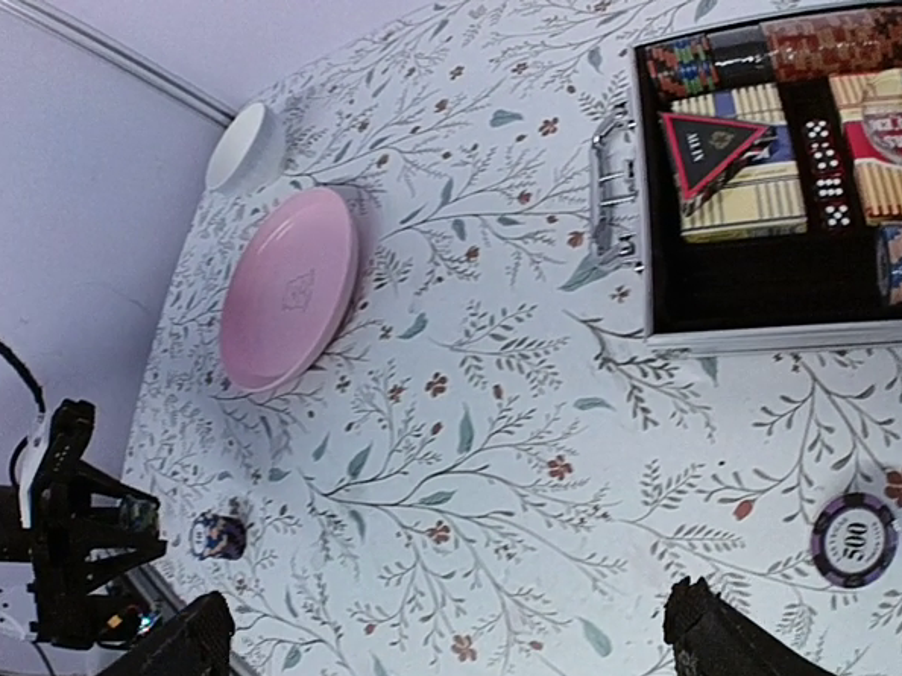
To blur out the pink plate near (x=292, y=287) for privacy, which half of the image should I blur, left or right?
left
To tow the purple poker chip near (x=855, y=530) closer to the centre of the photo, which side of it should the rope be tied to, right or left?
left
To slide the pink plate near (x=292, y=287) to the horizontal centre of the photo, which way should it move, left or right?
right
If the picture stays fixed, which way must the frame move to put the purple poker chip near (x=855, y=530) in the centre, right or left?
right
